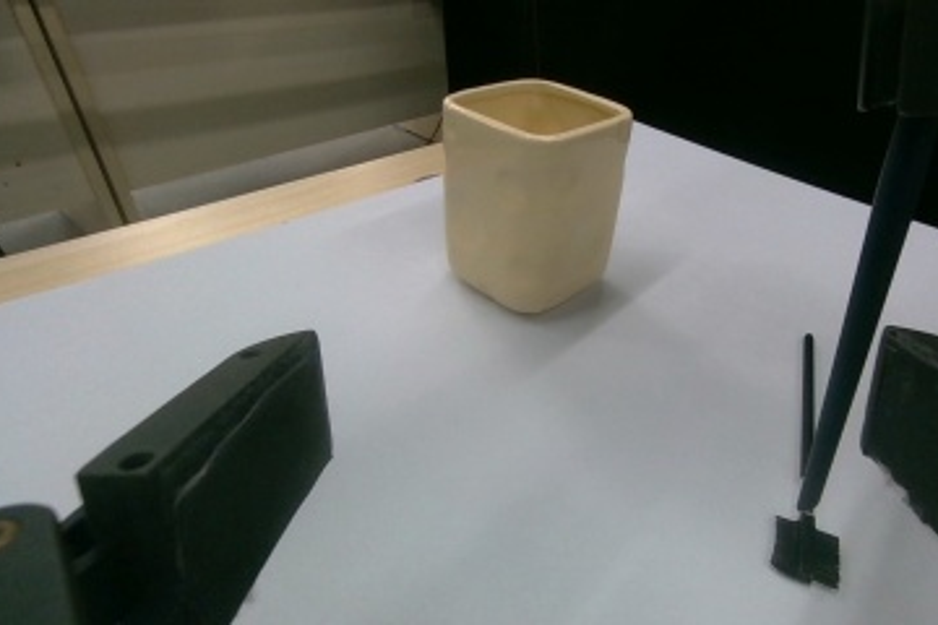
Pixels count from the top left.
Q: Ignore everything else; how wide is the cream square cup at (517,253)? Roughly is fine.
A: It measures about 4 in.
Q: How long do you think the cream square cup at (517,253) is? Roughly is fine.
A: I'd guess 5 in.
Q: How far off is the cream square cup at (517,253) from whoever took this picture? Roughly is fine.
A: Depth: 12 in.
